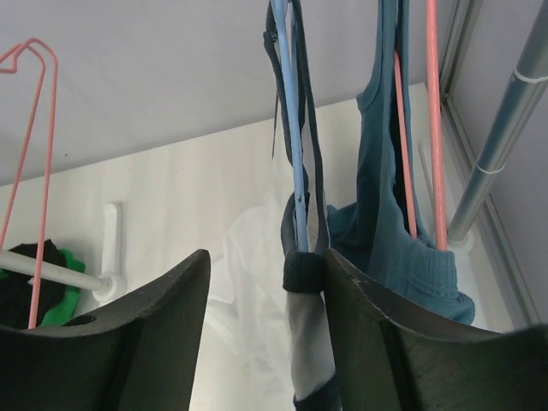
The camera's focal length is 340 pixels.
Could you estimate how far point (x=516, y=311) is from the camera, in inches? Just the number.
18.7
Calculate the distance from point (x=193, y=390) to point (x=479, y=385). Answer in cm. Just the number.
59.1
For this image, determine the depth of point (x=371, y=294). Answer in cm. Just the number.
9.2
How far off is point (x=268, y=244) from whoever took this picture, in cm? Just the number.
59.7
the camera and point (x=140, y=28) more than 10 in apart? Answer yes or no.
Yes.
